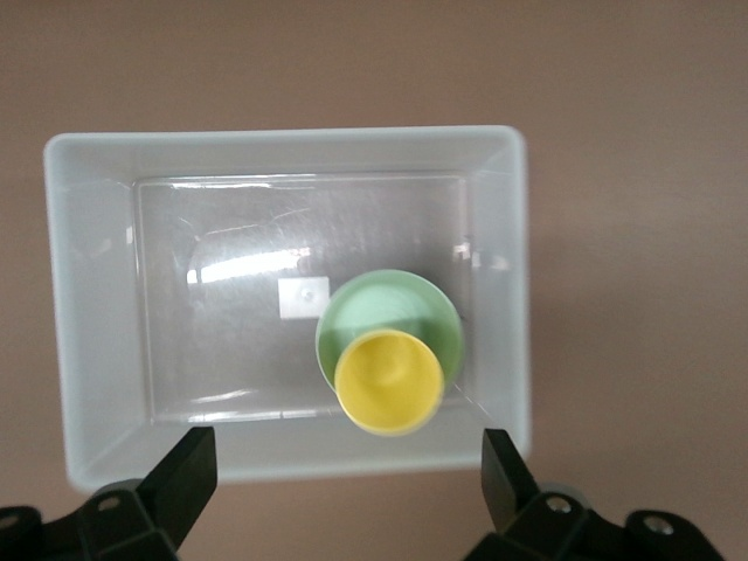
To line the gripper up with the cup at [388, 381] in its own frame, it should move 1.9 cm right and 3.3 cm down.
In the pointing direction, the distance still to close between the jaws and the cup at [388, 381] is 19.9 cm.
